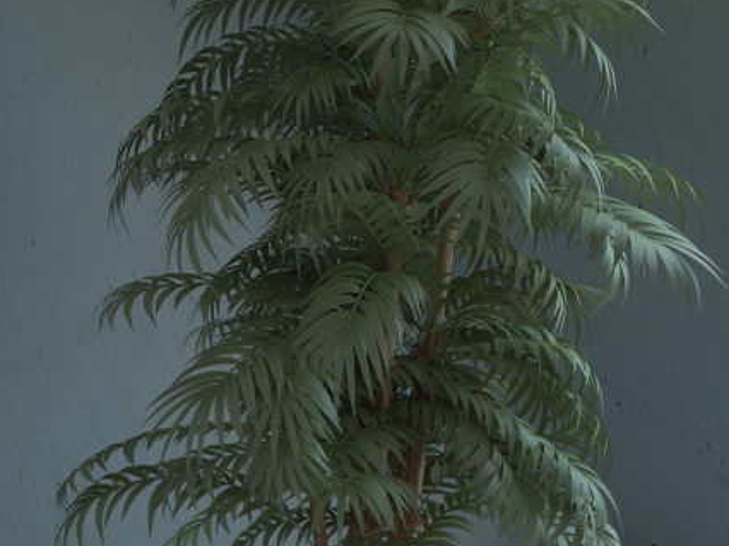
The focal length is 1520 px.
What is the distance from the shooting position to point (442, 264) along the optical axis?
236 cm

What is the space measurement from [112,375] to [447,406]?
1179 mm

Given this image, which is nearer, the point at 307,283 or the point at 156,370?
the point at 307,283

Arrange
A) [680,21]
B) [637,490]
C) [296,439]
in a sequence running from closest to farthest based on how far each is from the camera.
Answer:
[296,439] < [680,21] < [637,490]

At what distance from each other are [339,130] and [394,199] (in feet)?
0.44

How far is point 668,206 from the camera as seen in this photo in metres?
3.19

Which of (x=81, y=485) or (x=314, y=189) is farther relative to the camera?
(x=81, y=485)

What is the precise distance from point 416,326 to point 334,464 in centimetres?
32

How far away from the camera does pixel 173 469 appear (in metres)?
2.15

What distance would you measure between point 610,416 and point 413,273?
156 centimetres

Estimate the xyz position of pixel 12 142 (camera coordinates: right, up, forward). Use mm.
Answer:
(-726, 271, 3092)

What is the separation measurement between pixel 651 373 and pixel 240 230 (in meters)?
0.99

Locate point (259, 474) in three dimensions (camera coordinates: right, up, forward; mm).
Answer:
(-137, -263, 1966)

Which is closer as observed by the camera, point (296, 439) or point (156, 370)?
point (296, 439)

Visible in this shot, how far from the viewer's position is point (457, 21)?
2.27 meters

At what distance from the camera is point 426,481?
241 centimetres

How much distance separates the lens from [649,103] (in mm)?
3055

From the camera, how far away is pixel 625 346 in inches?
140

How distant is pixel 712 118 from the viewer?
2970mm

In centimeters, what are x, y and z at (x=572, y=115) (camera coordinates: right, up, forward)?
(34, 26, 258)

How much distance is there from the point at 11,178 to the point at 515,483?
55.2 inches

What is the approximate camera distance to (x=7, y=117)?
3.08 meters

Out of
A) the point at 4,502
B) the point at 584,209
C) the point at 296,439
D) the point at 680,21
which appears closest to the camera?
the point at 296,439
